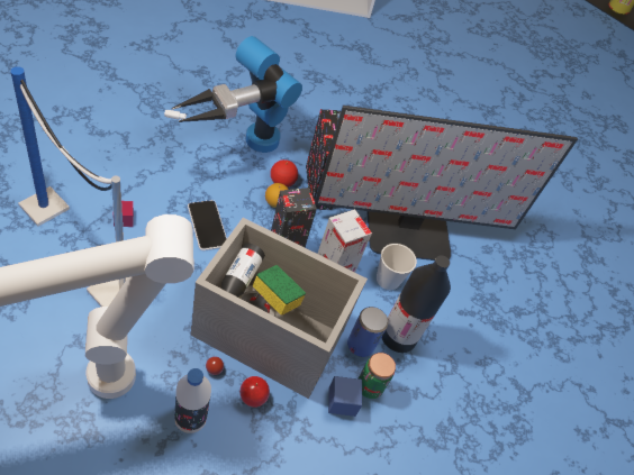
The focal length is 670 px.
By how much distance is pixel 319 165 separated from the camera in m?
1.701

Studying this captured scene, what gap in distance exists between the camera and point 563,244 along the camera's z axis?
6.222ft

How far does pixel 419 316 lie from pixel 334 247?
25.4cm

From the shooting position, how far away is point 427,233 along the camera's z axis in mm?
1813

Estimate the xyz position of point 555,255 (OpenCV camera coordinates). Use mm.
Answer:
(648, 48, 1865)

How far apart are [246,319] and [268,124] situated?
655 millimetres

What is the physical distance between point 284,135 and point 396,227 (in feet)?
1.428

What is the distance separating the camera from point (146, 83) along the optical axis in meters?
1.976

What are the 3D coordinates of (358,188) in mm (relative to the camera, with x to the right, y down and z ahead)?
(101, -123, 1664)

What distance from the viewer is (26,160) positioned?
1713 mm

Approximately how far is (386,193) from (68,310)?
2.654ft

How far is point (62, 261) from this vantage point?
1.003 m

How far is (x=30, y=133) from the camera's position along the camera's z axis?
141.6cm

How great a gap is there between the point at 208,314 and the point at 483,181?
0.741m

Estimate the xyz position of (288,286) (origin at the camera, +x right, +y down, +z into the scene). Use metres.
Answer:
(-0.061, 0.104, 1.415)

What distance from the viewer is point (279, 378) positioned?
1.460 meters

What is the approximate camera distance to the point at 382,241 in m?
1.764

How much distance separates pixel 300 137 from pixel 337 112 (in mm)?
254
